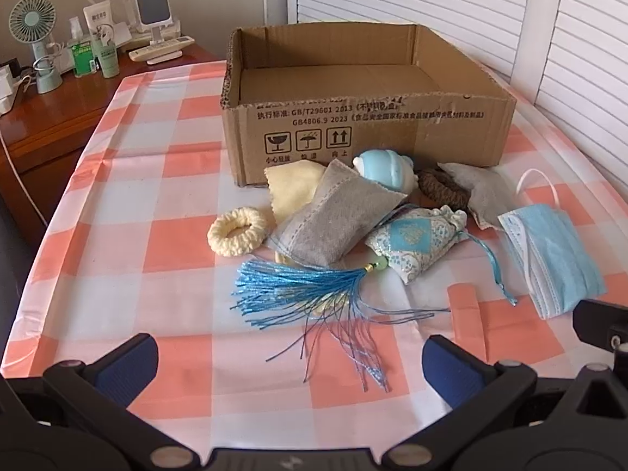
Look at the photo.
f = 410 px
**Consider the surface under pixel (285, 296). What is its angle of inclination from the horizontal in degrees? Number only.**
11

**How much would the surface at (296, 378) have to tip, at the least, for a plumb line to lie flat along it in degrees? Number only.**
90

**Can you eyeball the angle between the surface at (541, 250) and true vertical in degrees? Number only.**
68

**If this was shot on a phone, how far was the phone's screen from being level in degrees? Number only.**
44

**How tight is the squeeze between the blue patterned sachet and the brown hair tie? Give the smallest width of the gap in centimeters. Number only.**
1.3

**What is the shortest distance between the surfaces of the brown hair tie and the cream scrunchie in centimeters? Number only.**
12.4

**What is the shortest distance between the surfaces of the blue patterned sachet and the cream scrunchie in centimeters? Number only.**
7.2

